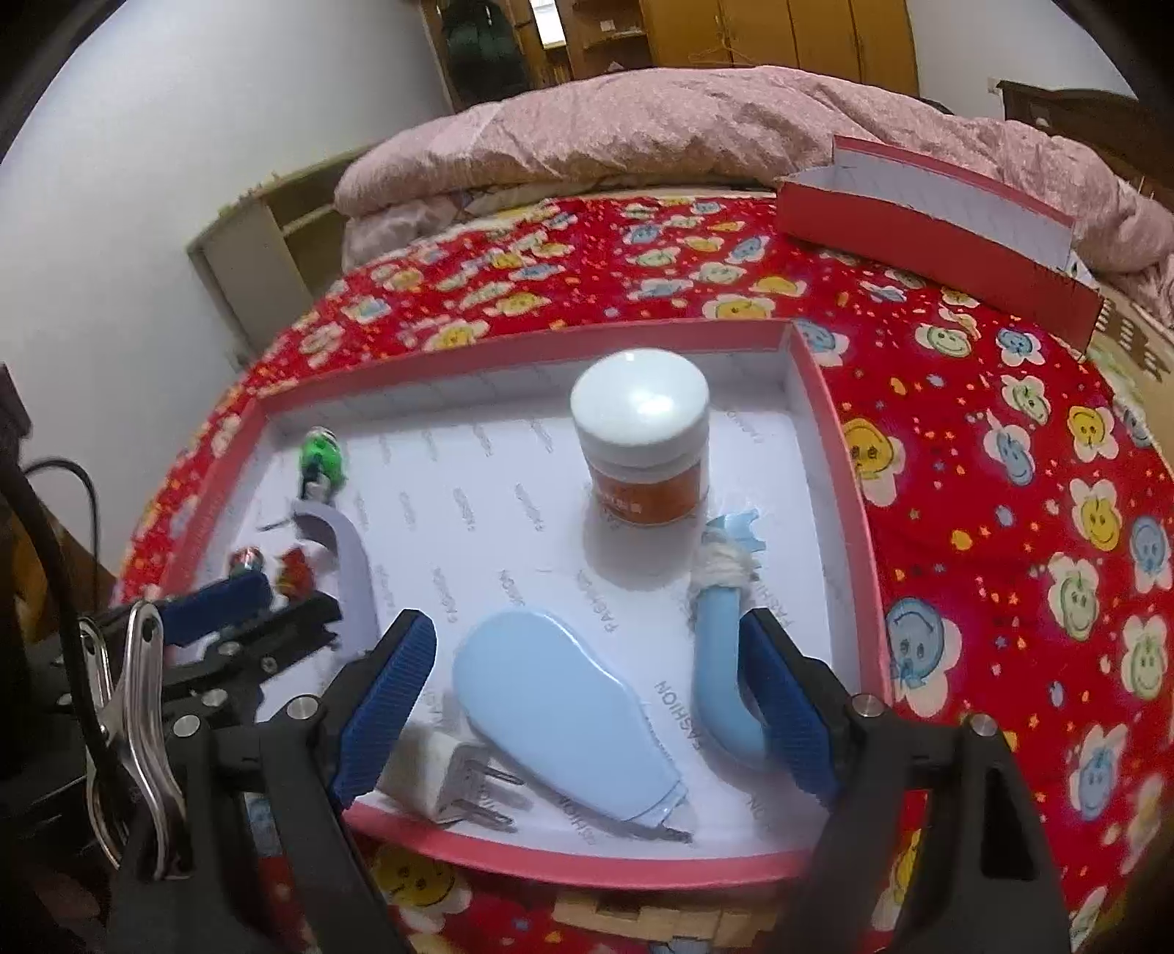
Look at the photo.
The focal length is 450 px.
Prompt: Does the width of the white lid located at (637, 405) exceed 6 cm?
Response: no

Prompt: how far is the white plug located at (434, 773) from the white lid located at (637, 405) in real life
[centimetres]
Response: around 11.4 cm

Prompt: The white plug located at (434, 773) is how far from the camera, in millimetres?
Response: around 95 mm

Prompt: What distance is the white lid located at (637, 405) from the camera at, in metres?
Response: around 0.124 m

